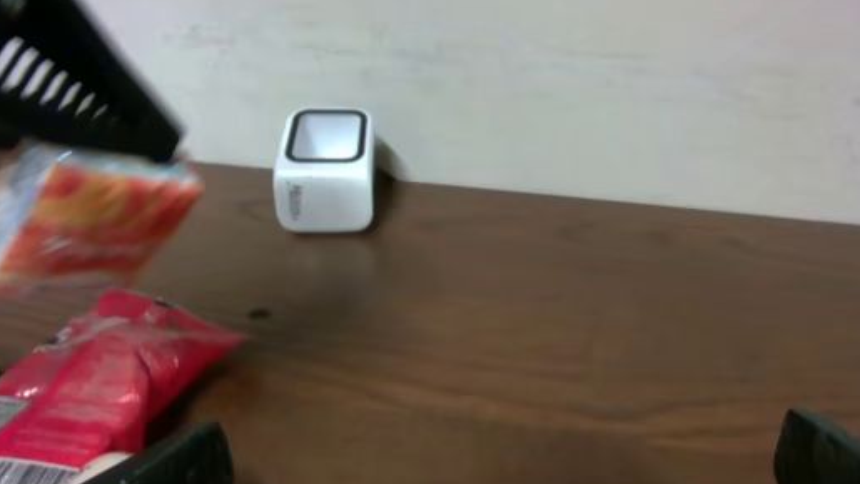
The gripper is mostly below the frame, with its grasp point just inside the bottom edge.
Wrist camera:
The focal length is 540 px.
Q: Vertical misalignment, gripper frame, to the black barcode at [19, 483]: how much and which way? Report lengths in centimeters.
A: 11 down
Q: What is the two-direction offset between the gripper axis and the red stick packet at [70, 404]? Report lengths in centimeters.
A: 21 to the left / 10 down
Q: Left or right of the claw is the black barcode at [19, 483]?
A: left
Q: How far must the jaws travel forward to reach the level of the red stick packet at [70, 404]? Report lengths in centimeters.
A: 14
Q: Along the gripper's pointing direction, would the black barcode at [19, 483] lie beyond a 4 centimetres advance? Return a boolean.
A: true
